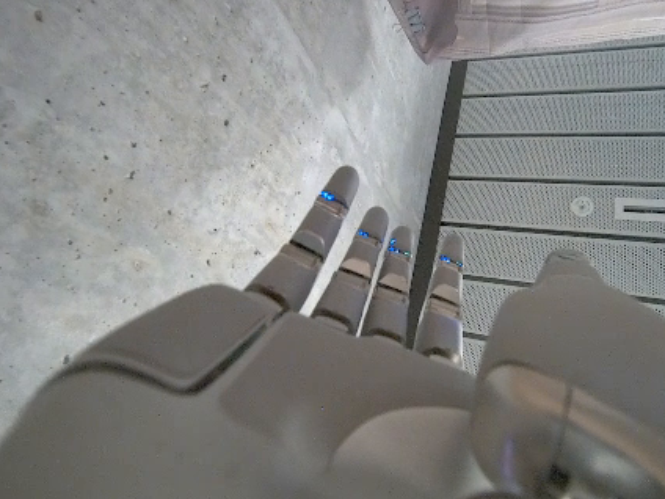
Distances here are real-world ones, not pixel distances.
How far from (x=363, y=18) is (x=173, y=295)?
2.392 feet

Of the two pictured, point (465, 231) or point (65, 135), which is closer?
point (65, 135)

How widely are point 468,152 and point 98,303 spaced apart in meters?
1.390

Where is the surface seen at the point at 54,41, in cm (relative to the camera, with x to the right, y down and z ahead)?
(-24.5, -17.5, 38.5)

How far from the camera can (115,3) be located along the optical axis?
16.63 inches

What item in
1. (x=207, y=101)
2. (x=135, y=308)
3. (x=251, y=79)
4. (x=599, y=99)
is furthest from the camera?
(x=599, y=99)

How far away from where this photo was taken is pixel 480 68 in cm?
155.6

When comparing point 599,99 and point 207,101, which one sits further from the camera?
point 599,99

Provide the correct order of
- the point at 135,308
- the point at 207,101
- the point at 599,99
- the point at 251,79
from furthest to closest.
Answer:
the point at 599,99
the point at 251,79
the point at 207,101
the point at 135,308

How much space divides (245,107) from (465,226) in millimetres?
1029

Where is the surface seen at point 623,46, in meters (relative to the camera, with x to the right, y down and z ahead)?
(1.223, -0.798, 1.261)

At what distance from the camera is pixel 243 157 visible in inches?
22.99

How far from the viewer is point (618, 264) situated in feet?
3.401

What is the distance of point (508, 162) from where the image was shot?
1.340m

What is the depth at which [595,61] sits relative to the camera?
129.6cm

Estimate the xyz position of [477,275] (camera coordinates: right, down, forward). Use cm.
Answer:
(56.5, 9.3, 126.4)

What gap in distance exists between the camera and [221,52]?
0.535 m

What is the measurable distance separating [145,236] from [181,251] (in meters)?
0.051

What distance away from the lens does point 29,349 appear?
0.389m

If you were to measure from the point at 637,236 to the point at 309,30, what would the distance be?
1.202m

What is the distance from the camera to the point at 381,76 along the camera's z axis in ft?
3.202

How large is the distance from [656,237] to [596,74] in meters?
0.700
